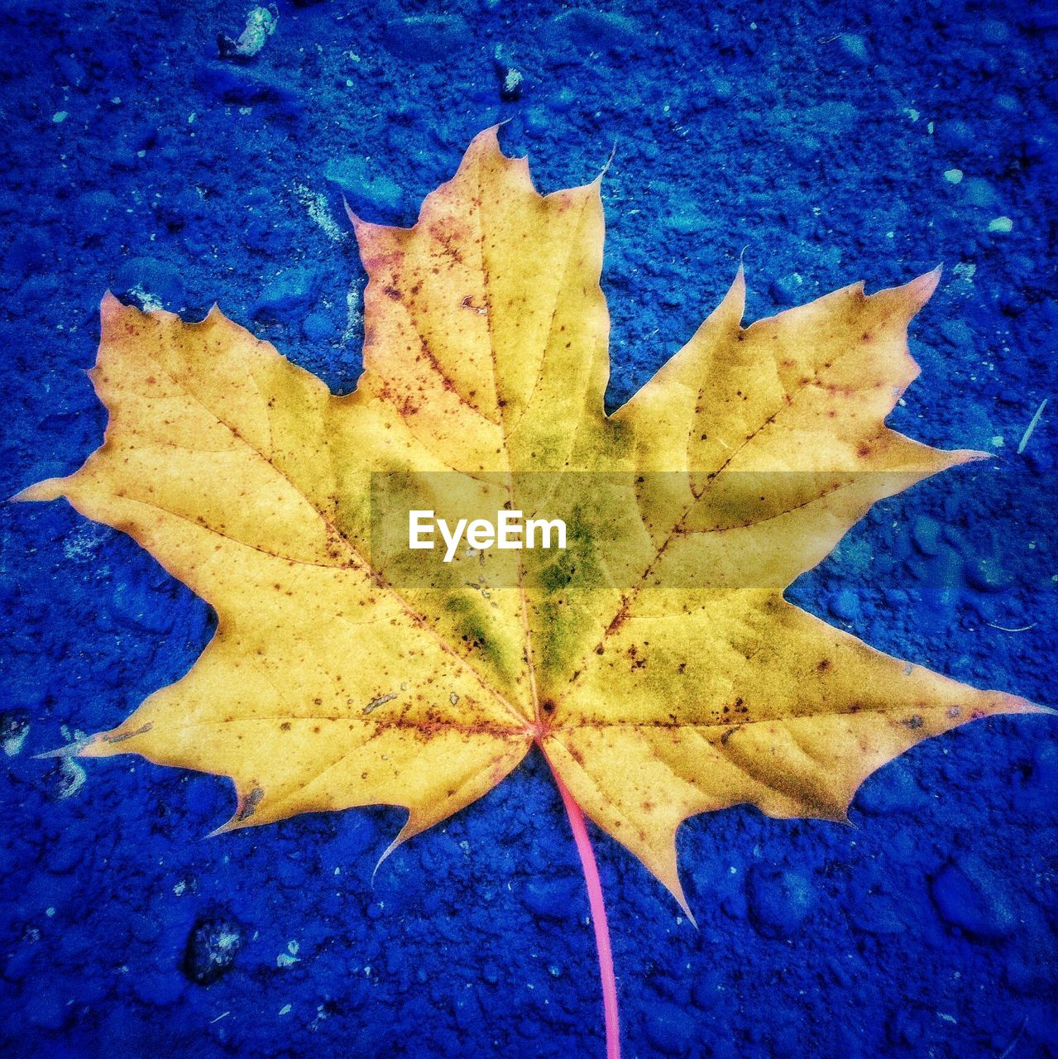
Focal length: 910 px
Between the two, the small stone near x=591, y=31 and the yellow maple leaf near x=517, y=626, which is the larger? The yellow maple leaf.
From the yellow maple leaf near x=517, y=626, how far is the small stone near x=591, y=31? 11 cm.
